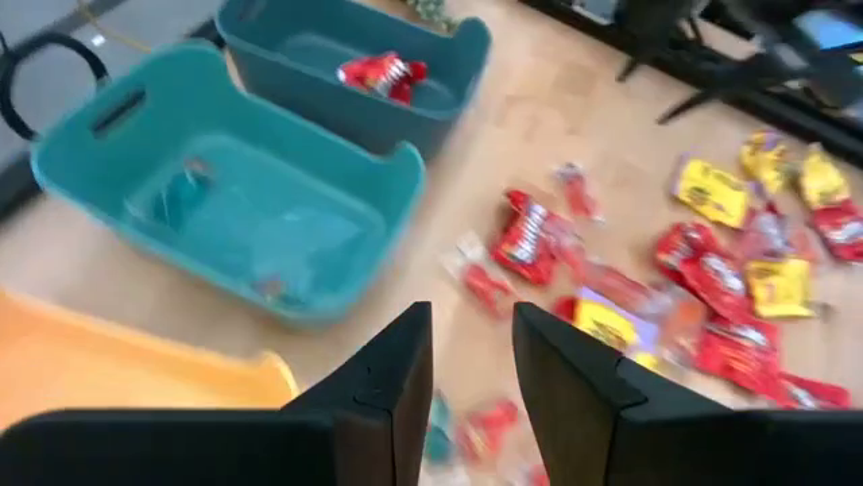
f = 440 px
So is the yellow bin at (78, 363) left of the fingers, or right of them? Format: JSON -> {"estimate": "left"}
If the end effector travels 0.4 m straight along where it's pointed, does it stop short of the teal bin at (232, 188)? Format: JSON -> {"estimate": false}
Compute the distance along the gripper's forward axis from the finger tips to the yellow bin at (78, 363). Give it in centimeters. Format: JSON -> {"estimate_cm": 12.1}
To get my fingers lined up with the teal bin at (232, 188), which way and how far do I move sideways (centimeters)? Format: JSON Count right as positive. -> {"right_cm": -16.8}
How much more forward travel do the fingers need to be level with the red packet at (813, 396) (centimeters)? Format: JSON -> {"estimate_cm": 20.7}
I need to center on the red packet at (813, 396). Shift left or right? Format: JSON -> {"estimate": "right"}
